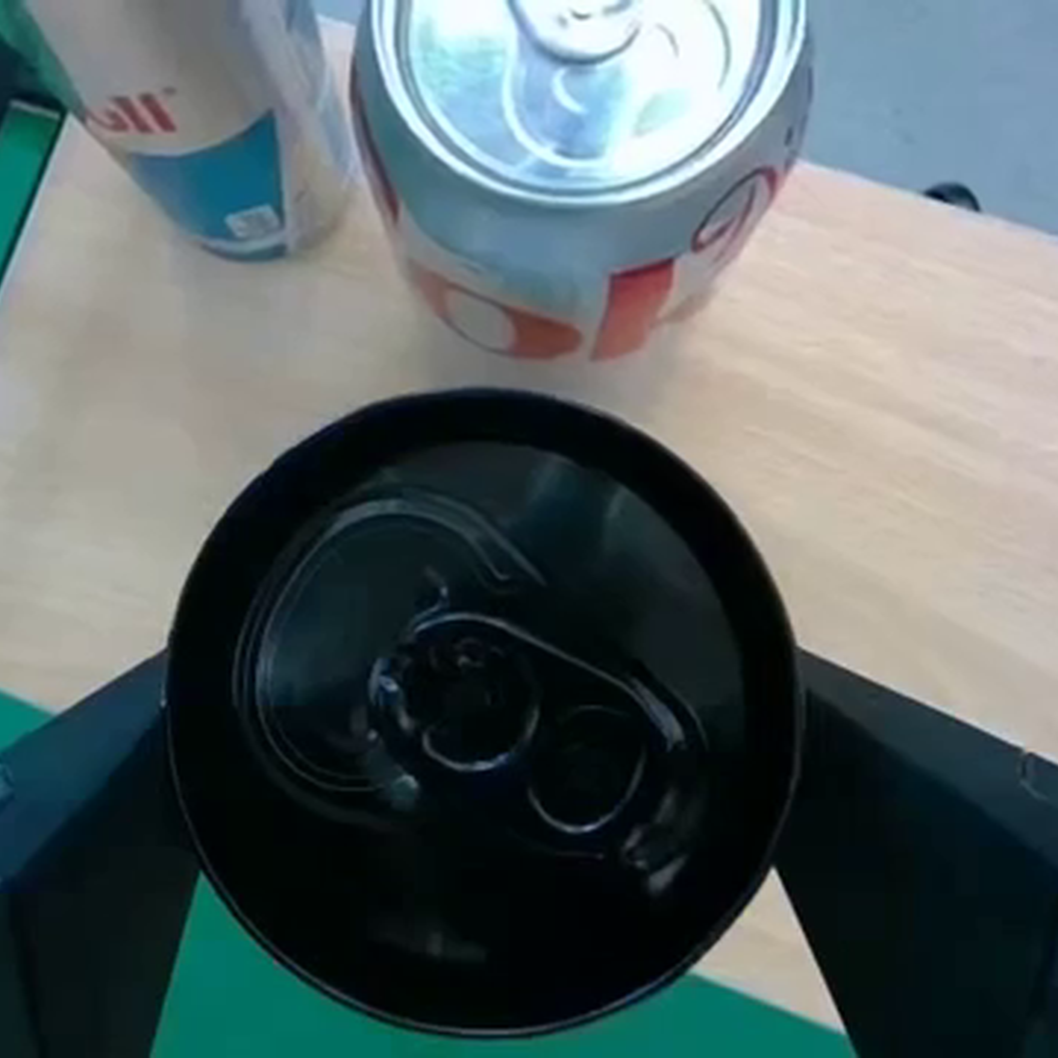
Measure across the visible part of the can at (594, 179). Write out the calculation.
Real span: about 5.4 cm
Endpoints: (371, 179), (783, 179)
Span in pixels = 783 - 371 = 412 px
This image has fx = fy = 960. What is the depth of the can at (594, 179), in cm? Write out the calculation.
Distance from the camera = focal length * real span / span in pixels = 960 * 5.4 / 412 = 12.6 cm
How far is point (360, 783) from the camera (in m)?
0.088
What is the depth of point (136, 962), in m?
0.078
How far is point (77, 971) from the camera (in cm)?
6.7
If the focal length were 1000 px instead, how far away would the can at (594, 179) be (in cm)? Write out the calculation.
Distance from the camera = focal length * real span / span in pixels = 1000 * 5.4 / 412 = 13.1 cm
